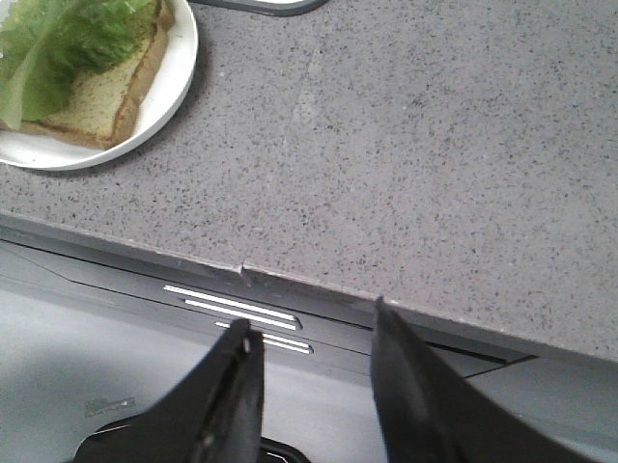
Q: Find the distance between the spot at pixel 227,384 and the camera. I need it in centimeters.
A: I'd estimate 8.3 cm.
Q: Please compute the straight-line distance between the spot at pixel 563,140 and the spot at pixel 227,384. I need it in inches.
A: Close to 12.1 in.
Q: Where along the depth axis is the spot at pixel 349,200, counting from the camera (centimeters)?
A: Depth: 31.0 cm.
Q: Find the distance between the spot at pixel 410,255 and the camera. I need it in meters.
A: The depth is 0.294 m.
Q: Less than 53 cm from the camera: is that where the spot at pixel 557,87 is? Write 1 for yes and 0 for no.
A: 1
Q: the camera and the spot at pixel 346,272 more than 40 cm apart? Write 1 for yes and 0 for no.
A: 0
